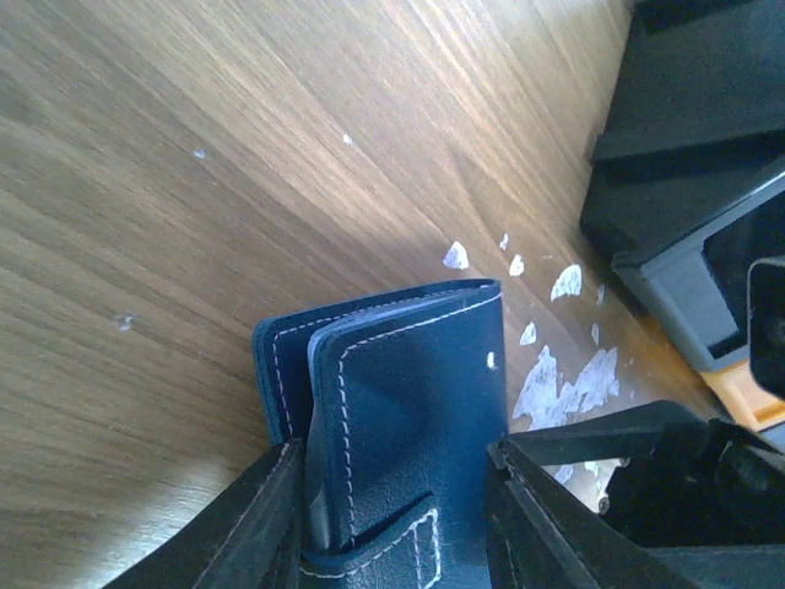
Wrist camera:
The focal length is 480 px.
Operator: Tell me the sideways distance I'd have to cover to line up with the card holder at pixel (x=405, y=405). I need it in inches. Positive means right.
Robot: 0.1
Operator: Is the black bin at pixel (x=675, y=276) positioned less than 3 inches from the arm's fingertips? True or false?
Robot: false
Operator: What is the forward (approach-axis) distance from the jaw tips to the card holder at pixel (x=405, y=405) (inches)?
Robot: 0.3
